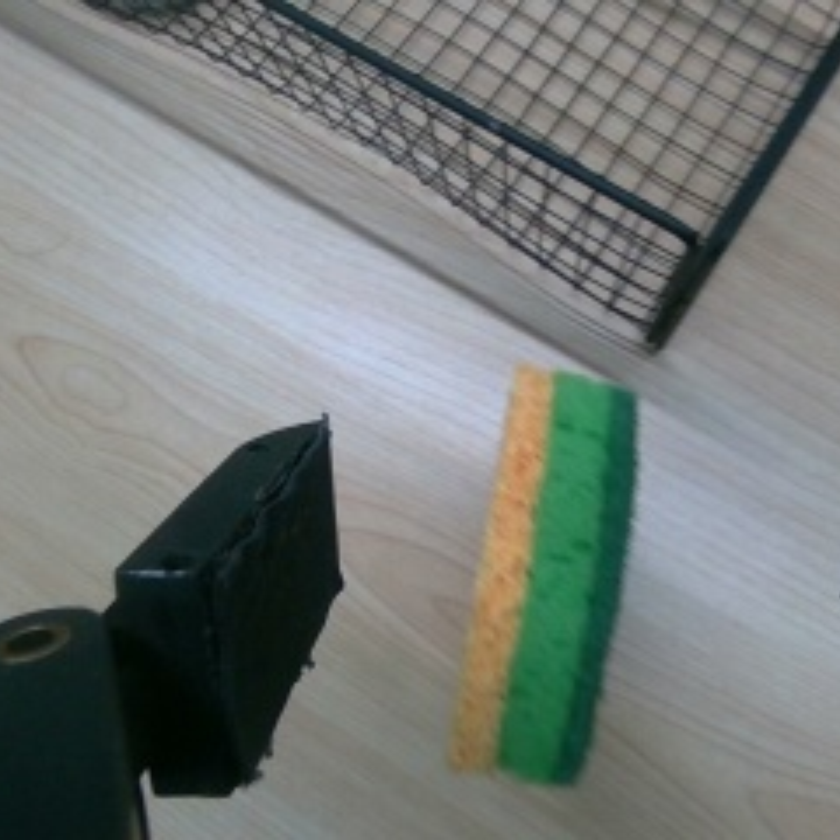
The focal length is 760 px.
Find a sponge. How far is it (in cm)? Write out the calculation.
Location: (568, 460)
Opposite edges: (517, 774), (582, 381)
Size in the image = sqrt((582 - 517)^2 + (774 - 381)^2) = 398 px
Physical size: about 8.2 cm
Distance = focal length * physical size / size in the image = 760 * 8.2 / 398 = 15.7 cm
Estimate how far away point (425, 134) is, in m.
0.272
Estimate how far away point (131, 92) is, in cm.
27.7
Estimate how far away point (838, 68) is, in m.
0.276
